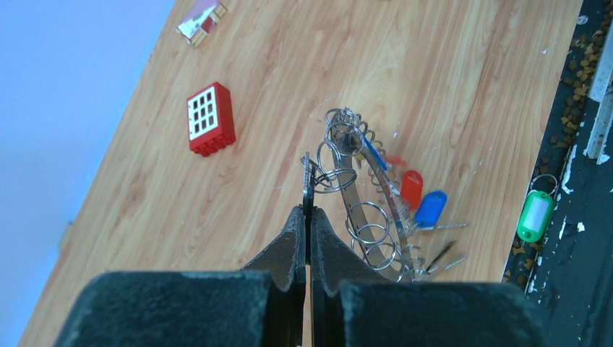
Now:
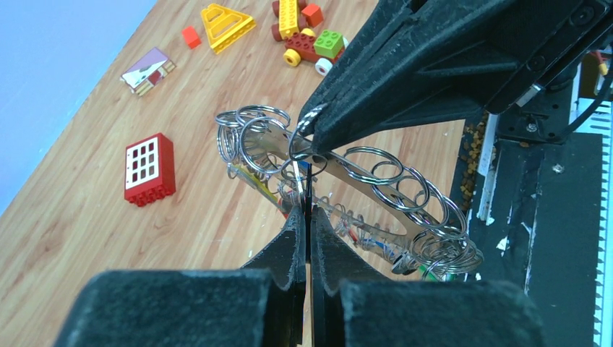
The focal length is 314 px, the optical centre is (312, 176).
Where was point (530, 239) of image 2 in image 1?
out of view
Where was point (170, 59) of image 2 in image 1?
[221, 3]
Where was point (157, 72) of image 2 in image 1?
[209, 19]
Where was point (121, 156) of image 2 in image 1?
[184, 108]
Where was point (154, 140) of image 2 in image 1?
[211, 90]
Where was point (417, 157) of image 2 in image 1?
[503, 85]
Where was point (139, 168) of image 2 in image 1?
[199, 118]
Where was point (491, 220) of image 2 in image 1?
[605, 157]
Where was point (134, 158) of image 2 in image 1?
[195, 109]
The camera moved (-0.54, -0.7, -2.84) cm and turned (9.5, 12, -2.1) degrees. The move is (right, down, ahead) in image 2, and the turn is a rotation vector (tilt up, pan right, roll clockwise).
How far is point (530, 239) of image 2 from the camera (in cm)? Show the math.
Match in image 1: out of view, so can't triangulate
Depth by eye ≈ 31.6 cm
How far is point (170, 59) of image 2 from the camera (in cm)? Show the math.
Match in image 1: (221, 3)
Lens distortion: small
Without the rotation = (221, 3) rotated by (-9.5, -12, 2.1) degrees = (160, 51)
Parallax in x = 160 − 170 = -10 px
Pixels from centre = 160 − 312 = -152 px
Depth = (focal length × move right − pixels from centre × move ahead) ÷ parallax = (314 × (-0.54) − (-152) × (-2.84)) ÷ (-10) = (-169.56 − 431.68) ÷ (-10) = -601.24 ÷ (-10) = 60.1 cm
